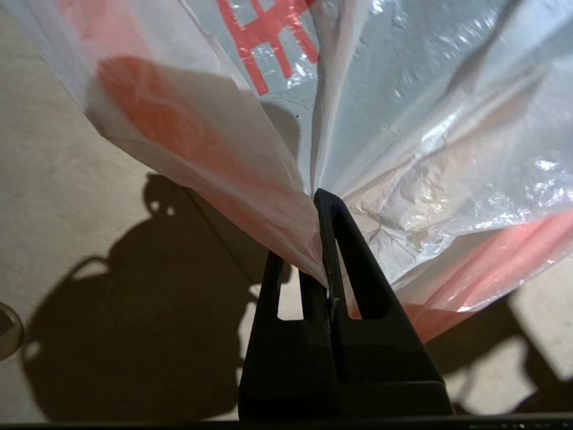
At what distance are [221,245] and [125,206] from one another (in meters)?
0.094

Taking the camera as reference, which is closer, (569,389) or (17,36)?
(17,36)

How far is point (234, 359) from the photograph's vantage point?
0.378 metres

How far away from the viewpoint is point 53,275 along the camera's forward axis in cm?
35.3

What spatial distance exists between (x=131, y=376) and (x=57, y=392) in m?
0.076

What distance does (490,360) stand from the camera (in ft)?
1.370

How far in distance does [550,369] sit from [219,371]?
356 millimetres

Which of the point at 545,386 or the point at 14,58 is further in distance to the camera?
the point at 545,386

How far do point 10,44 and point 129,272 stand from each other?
0.714 ft

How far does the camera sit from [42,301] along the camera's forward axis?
35.7 cm

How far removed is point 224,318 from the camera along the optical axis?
0.372 metres

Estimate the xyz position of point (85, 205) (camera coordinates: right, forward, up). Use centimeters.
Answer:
(-18.2, 34.5, 0.8)

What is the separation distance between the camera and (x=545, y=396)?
1.395 feet

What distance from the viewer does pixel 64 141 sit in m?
0.335

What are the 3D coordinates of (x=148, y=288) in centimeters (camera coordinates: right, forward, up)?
(-13.0, 36.1, -7.0)

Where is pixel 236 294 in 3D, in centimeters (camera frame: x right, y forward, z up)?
(-4.8, 36.8, -7.6)

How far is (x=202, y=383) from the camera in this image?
0.380m

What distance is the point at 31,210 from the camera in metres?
0.342

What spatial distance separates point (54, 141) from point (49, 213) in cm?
6.5

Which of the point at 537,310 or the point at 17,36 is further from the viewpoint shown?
the point at 537,310

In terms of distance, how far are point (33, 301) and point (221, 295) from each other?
177mm
